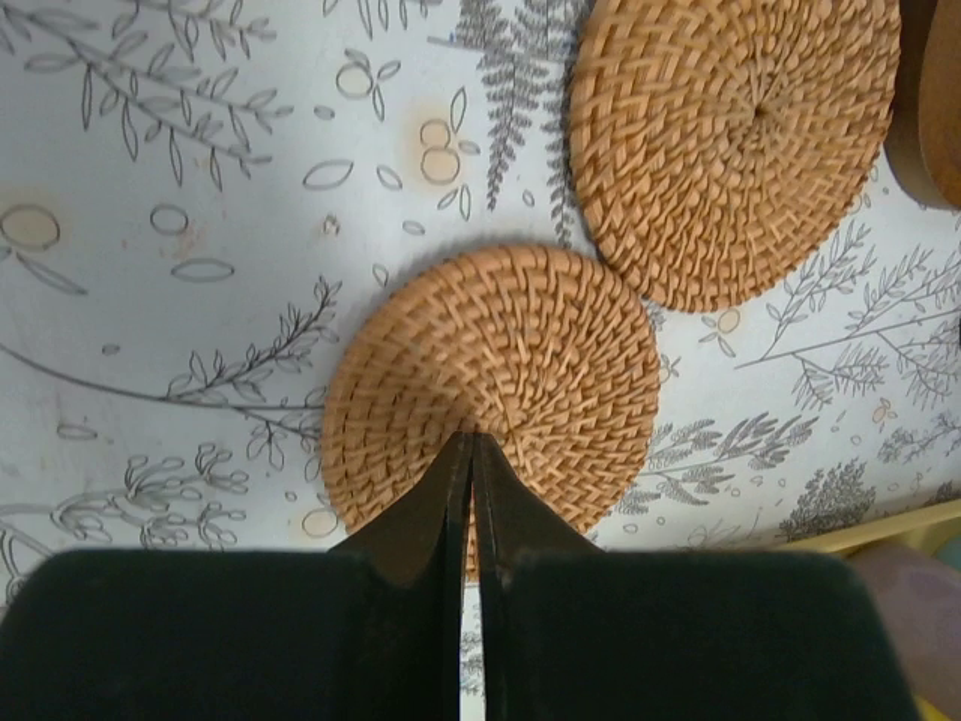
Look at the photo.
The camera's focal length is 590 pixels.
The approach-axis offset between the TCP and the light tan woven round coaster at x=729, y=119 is 6.3cm.
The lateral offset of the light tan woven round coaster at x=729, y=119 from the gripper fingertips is 6.7cm to the right.
